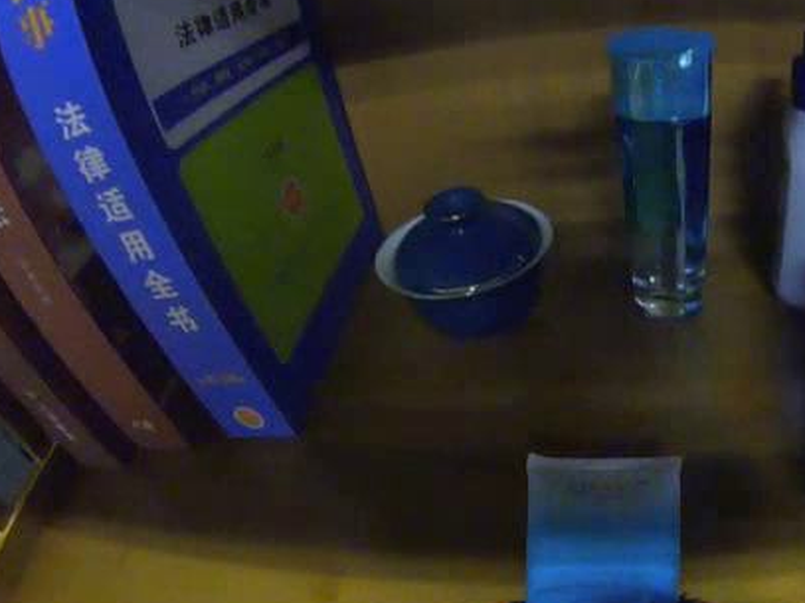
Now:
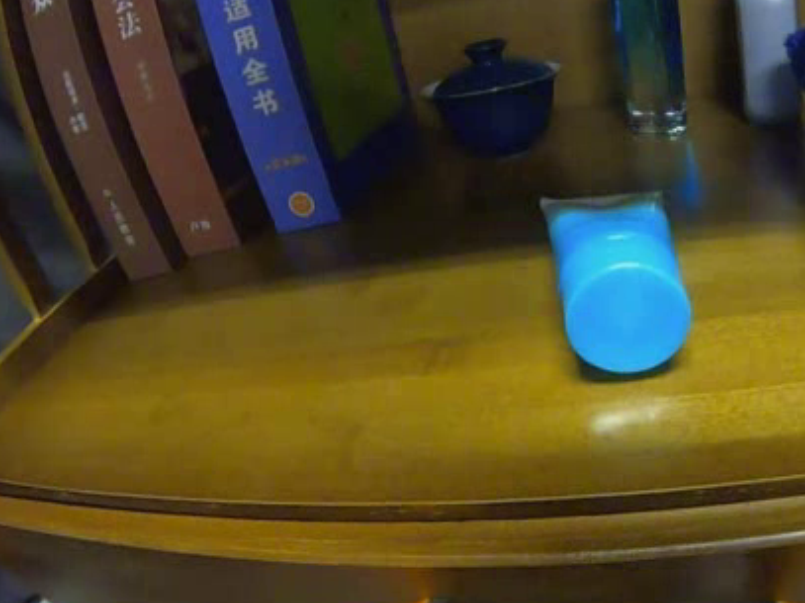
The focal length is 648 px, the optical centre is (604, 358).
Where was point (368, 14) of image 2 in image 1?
[312, 123]
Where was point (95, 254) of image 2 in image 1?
[37, 446]
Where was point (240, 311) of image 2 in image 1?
[205, 592]
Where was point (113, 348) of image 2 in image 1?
[86, 600]
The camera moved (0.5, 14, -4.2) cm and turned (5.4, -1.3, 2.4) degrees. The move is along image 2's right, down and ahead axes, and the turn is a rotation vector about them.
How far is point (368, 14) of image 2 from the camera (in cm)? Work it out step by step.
In image 1: (312, 123)
Lens distortion: too large to triangulate
Depth ~ 32.1 cm
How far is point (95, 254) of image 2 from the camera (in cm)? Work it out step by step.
In image 1: (37, 446)
Lens distortion: too large to triangulate
Depth ~ 25.4 cm
